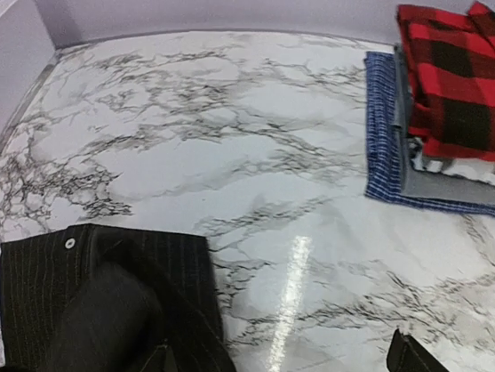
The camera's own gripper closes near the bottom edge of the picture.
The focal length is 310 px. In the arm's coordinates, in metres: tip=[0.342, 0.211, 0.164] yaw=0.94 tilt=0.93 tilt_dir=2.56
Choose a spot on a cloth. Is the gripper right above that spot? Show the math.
Cloth: at (488, 76)
Going straight down, the gripper lands at: (288, 357)
Error right in the image ≈ 0.177 m
Error up in the image ≈ 0.185 m
Image right, in the arm's axes = (cos(yaw), sin(yaw)) = (cos(0.94), sin(0.94)) = (0.590, 0.808)
Image up, in the arm's axes = (-sin(yaw), cos(yaw)) = (-0.808, 0.590)
Move = error right × image right + error up × image up = 0.177 × (0.590, 0.808) + 0.185 × (-0.808, 0.590) = (-0.045, 0.252) m
New position = tip + move = (0.342, 0.211) + (-0.045, 0.252) = (0.297, 0.463) m
Distance to move = √((-0.045)² + 0.252²) = 0.256 m
Lined up (within 0.02 m)? 0.256 ≥ 0.02, so no
